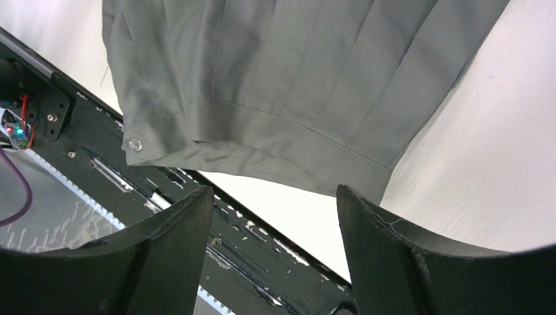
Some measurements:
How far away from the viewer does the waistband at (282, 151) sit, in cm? 29.4
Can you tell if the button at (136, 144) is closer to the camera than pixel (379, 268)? no
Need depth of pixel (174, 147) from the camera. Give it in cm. 31.8
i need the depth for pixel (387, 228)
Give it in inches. 3.5
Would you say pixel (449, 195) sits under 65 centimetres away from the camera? yes
